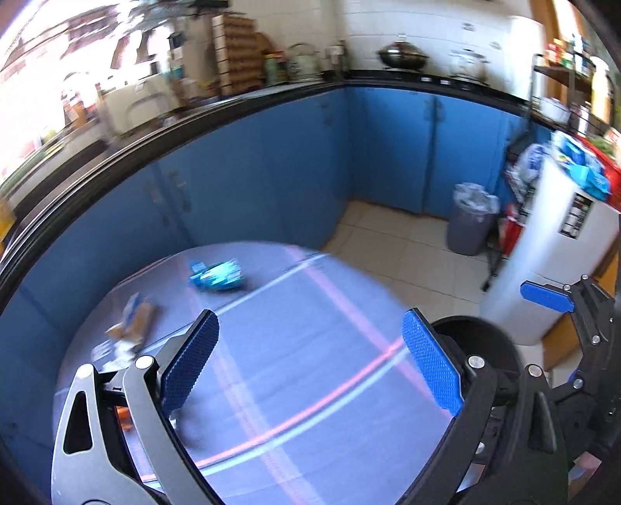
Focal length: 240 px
Prompt: Note to self: check how much farther the tablecloth at [294, 372] is from the camera than the spot at pixel [204, 324].
Response: approximately 0.128 m

Prompt: Is the teal wrapper at [217, 275] or is the spot at pixel [408, 276] the farther one from the camera?
Response: the spot at pixel [408, 276]

Prompt: How far does the spot at pixel [264, 213] lie from the point of view of this shot?
Response: approximately 0.774 m

